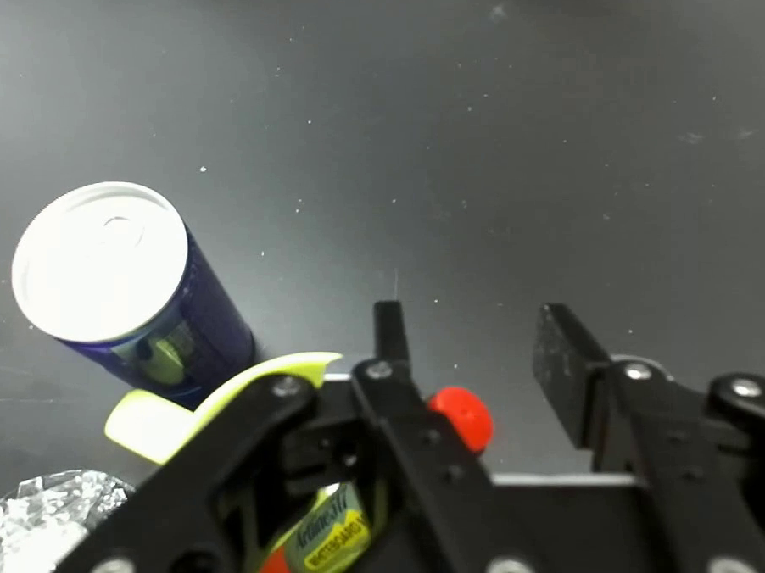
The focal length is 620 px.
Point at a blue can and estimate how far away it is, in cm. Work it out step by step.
Pixel: (119, 292)
Edges: (69, 346), (198, 247)
Apparent span = √((198 − 69)² + (346 − 247)²) = 163 px
Actual span ≈ 4.5 cm
Distance from the camera = focal length × actual span / apparent span = 620 × 4.5 / 163 = 17.1 cm
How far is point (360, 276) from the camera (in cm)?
28.8
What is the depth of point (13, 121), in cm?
33.2
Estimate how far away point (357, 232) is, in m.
0.298
